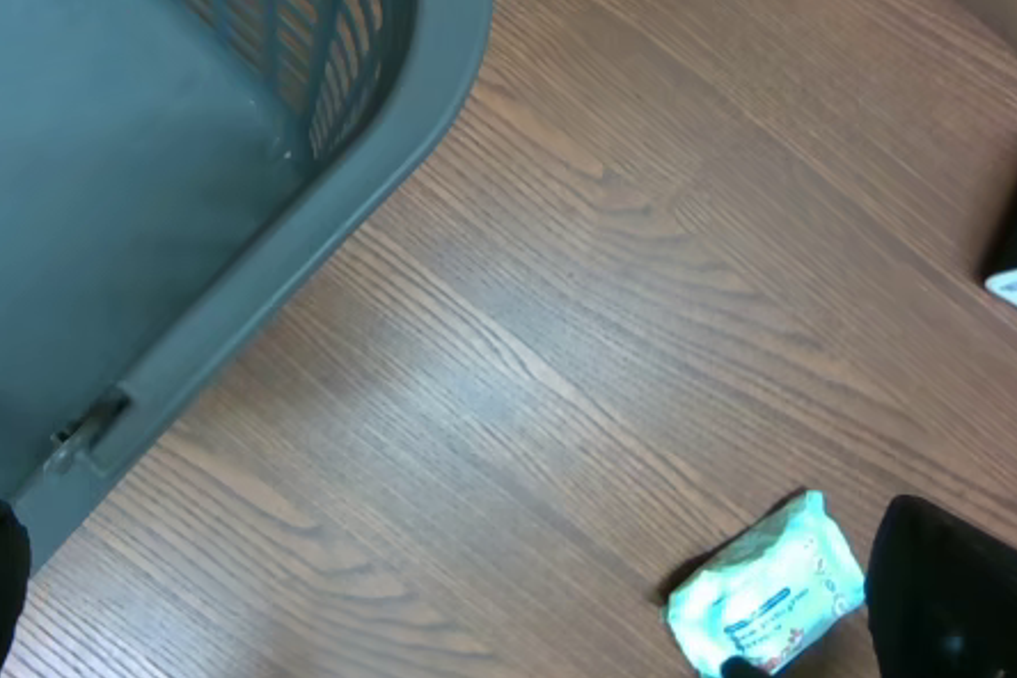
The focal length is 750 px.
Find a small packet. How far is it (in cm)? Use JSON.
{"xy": [773, 589], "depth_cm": 45.0}
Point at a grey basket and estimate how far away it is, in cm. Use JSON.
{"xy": [76, 83], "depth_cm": 43.9}
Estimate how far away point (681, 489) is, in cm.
47.3
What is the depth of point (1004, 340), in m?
0.504
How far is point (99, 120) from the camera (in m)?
0.440
